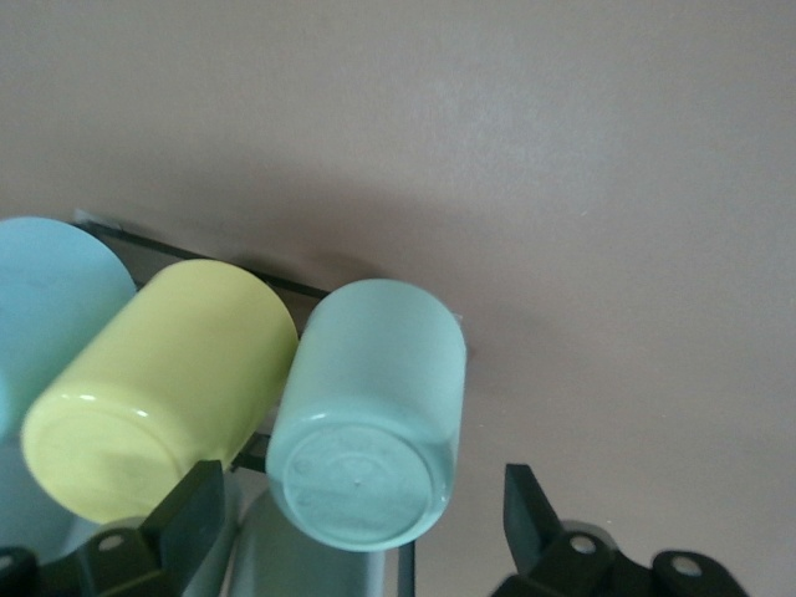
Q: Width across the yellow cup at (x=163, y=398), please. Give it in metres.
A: Approximately 0.061 m
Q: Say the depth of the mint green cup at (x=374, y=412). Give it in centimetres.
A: Approximately 14.2 cm
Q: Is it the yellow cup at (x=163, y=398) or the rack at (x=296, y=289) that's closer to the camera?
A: The yellow cup
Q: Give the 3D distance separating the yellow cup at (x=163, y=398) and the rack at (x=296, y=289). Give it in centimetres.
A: Approximately 15.8 cm
